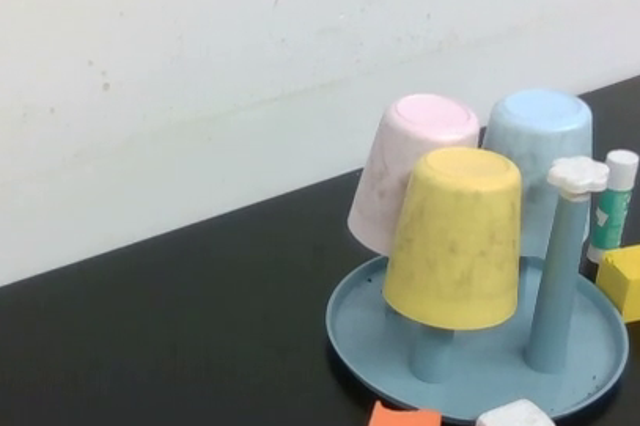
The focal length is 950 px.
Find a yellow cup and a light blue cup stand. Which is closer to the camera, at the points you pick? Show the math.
Yellow cup: pixel (456, 239), depth ≈ 52.5 cm
Light blue cup stand: pixel (598, 362), depth ≈ 63.3 cm
Compare the depths: 52.5 < 63.3
Closer: yellow cup
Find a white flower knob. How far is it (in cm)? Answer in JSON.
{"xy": [579, 178], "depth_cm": 54.1}
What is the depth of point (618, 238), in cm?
73.3
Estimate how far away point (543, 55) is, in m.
0.96
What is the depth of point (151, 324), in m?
0.68
